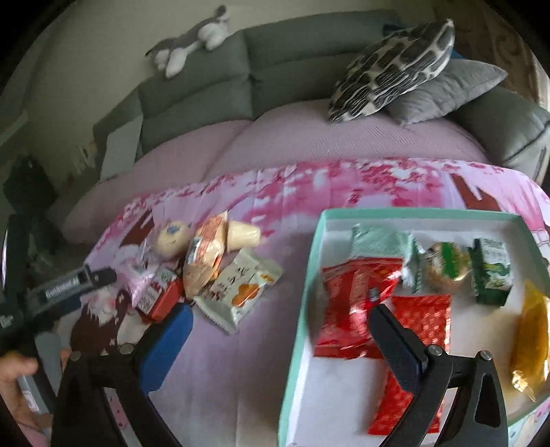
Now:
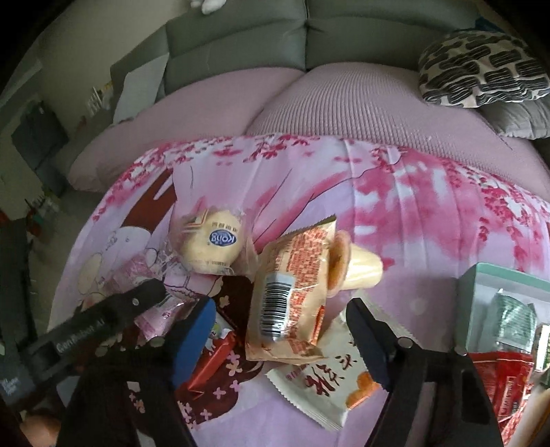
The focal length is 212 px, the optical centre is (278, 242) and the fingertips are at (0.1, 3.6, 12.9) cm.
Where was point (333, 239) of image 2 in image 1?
[226, 220]
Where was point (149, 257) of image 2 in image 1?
[138, 257]
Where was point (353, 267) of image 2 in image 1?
[235, 231]
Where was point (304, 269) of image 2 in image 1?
[207, 234]
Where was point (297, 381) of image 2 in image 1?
[208, 297]
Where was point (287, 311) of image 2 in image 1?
[196, 251]
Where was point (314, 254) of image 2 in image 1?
[214, 227]
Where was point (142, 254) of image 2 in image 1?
[134, 257]
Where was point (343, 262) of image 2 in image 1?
[229, 229]
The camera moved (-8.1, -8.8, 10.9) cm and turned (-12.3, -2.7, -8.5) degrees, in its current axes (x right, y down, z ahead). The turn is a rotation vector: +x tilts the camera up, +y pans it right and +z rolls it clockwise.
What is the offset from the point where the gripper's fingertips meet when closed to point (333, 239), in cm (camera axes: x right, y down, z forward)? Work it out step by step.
In image 1: (226, 220)
Lens distortion: small
Without the rotation = (226, 220) rotated by (12.3, 2.7, 8.5) degrees = (242, 166)
Disparity in x = 242 − 333 = -91 px
Pixels from centre = 242 − 278 = -36 px
Depth = (focal length × move right − pixels from centre × move ahead) / disparity = (212 × (-8.1) − (-36) × 10.9) / (-91) = (-1717.2 − (-392.4)) / (-91) = -1324.8 / (-91) = 14.6 cm
Right of the camera = (x − centre x) × depth / focal length = (333 − 278) × 14.6 / 212 = 3.8 cm
Down from the camera = (y − centre y) × depth / focal length = (239 − 242) × 14.6 / 212 = -0.2 cm
Offset = (right, down, depth) − fingertips = (3.8, -0.2, 14.6) − (0.1, 3.6, 12.9) = (3.7, -3.8, 1.7) cm
Would closing now pinch that exact spot? no
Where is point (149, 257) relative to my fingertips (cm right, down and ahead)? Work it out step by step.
In image 1: (138, 257)
Lens distortion: significant, but it mostly cancels in the depth
Without the rotation = (138, 257) rotated by (12.3, 2.7, 8.5) degrees = (152, 192)
Disparity in y = 192 − 257 = -65 px
Pixels from centre = 192 − 242 = -50 px
Depth = (focal length × move down − pixels from centre × move ahead) / disparity = (212 × (-8.8) − (-50) × 10.9) / (-65) = (-1865.6 − (-545)) / (-65) = -1320.6 / (-65) = 20.3 cm
Right of the camera ≈ -14.3 cm
Down from the camera ≈ 1.6 cm
Offset = (right, down, depth) − fingertips = (-14.3, 1.6, 20.3) − (0.1, 3.6, 12.9) = (-14.4, -2.0, 7.4) cm
Would closing now pinch that exact spot? no
